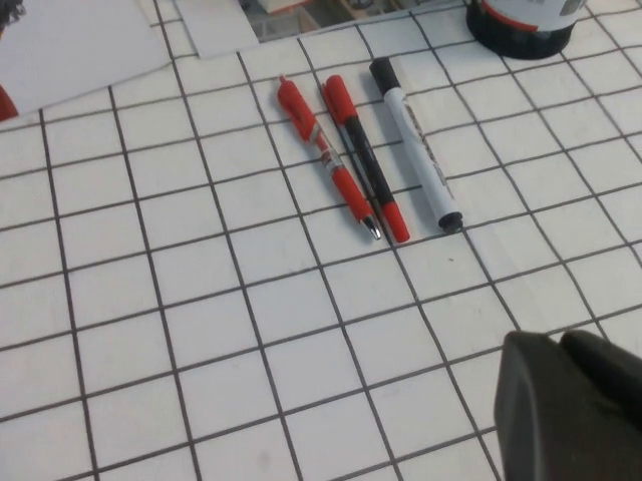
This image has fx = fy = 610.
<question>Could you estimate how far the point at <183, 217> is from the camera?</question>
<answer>Approximately 38.4 cm.</answer>
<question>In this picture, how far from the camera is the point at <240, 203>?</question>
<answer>Approximately 39.3 cm.</answer>
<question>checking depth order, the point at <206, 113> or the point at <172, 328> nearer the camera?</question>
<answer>The point at <172, 328>.</answer>
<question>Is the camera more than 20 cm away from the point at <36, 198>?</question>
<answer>Yep.</answer>
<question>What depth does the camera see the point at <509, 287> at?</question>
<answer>Approximately 37.4 cm.</answer>
